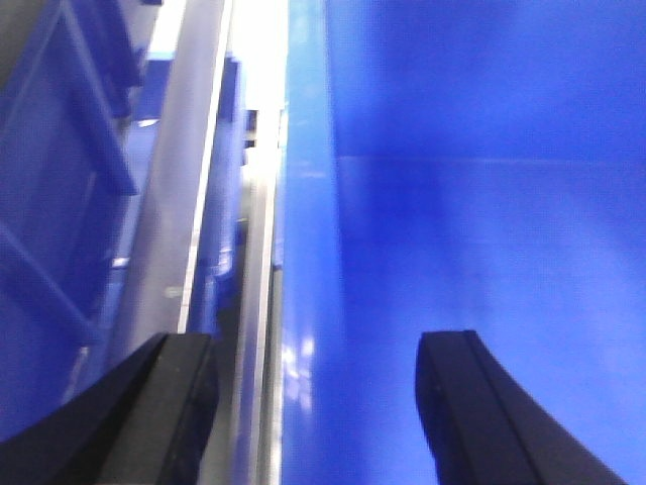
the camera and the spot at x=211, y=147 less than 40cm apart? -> Yes.
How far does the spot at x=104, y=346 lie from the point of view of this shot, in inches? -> Approximately 10.3in.
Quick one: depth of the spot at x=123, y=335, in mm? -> Depth: 260mm.
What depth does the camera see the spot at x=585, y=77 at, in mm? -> The camera is 297mm from the spot at x=585, y=77.
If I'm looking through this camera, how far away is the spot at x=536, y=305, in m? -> The depth is 0.313m.
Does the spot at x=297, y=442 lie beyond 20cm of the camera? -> No.
